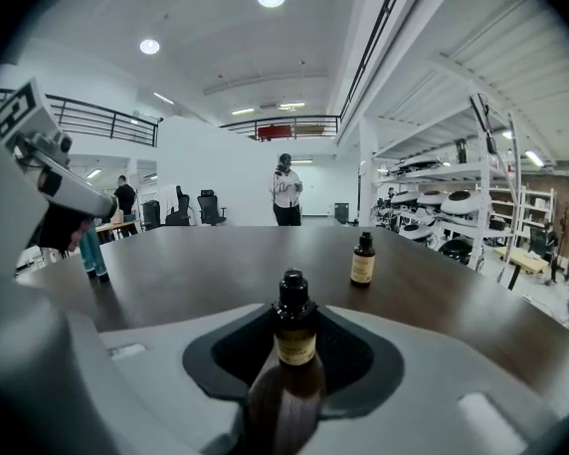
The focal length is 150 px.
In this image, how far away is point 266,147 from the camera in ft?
11.258

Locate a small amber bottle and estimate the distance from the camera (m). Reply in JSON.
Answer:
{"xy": [294, 325], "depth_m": 0.088}

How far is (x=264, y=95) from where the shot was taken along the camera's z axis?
5687mm

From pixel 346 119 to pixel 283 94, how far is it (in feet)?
16.077

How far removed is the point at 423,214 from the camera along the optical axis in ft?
3.369

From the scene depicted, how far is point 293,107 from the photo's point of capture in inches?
251.09

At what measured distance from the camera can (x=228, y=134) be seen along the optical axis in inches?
133.26

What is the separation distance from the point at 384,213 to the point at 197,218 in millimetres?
4197

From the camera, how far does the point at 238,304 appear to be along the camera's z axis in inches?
6.78

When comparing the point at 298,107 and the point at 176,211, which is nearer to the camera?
the point at 176,211

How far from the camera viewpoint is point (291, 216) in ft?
7.043

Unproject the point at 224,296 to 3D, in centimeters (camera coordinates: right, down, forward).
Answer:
(-8.3, 9.2, 18.8)

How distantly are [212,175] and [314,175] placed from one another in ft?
11.871

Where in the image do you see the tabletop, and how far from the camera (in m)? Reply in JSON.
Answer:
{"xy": [205, 262], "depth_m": 0.302}

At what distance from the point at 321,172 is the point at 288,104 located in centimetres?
417.4

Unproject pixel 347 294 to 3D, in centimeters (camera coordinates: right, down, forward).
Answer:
(8.4, 8.9, 18.1)

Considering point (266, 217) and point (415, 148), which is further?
point (266, 217)

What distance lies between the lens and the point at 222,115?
671.9 centimetres

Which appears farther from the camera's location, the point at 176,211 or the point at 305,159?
the point at 305,159
